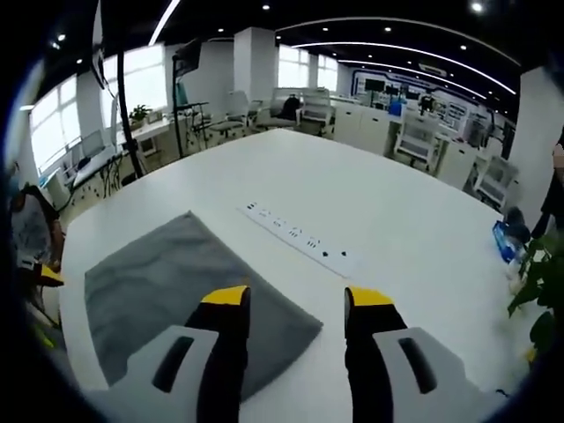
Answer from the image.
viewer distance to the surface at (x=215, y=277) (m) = 0.26
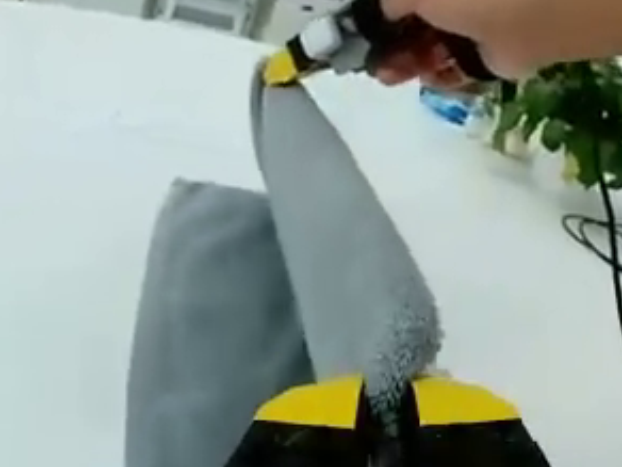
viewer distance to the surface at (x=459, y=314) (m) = 0.38
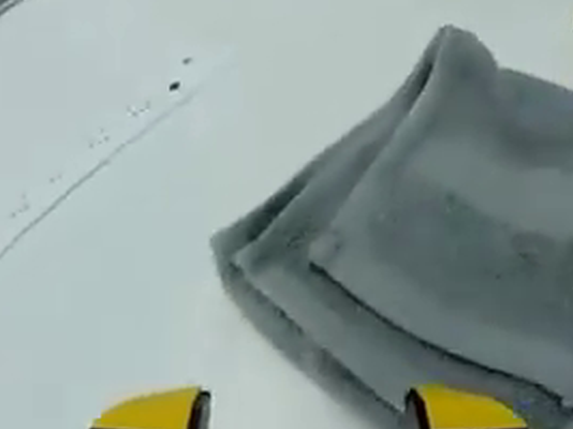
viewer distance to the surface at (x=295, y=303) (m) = 0.21
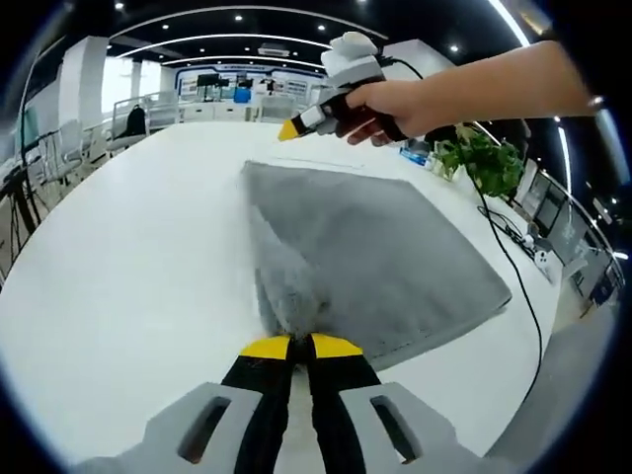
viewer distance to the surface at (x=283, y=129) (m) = 0.28
